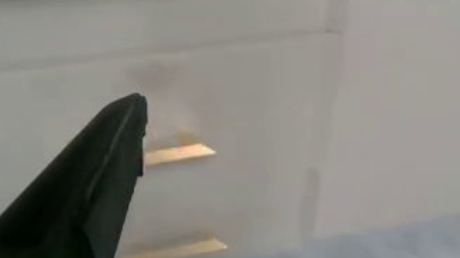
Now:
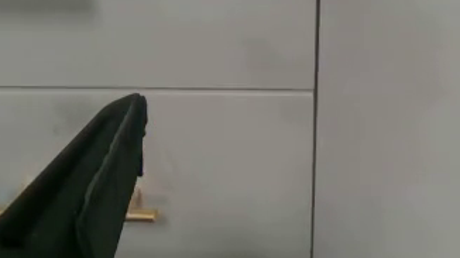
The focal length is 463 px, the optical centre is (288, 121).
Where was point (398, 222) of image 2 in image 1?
[375, 127]
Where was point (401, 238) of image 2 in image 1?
[376, 141]
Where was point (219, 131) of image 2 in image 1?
[263, 72]
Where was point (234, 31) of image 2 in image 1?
out of view
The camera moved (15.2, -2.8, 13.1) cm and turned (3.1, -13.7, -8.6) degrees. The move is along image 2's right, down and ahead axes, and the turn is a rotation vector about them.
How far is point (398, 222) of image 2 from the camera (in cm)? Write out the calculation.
Same point in image 1: (375, 127)
Lens distortion: small
Corrected for the turn = (375, 127) rotated by (-3.1, 13.7, 8.6) degrees = (493, 176)
Shift in x = 493 − 398 = 95 px
Pixels from centre = 493 − 288 = 205 px
Depth = (focal length × move right − pixels from centre × move ahead) ÷ shift = (463 × 15.2 − 205 × 13.1) ÷ 95 = (7037.6 − 2685.5) ÷ 95 = 4352.1 ÷ 95 = 45.8 cm
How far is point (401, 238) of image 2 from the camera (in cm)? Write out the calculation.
Same point in image 1: (376, 141)
Lens distortion: small
Corrected for the turn = (376, 141) rotated by (-3.1, 13.7, 8.6) degrees = (492, 192)
Shift in x = 492 − 401 = 91 px
Pixels from centre = 492 − 288 = 204 px
Depth = (focal length × move right − pixels from centre × move ahead) ÷ shift = (463 × 15.2 − 204 × 13.1) ÷ 91 = (7037.6 − 2672.4) ÷ 91 = 4365.2 ÷ 91 = 48.0 cm
